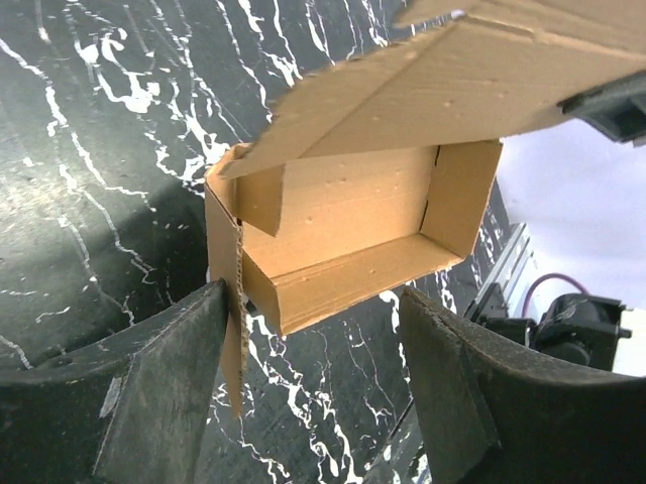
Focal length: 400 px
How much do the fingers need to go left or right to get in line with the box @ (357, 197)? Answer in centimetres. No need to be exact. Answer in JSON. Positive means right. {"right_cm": 3}
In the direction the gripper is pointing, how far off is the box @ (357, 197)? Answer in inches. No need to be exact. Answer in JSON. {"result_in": 5}
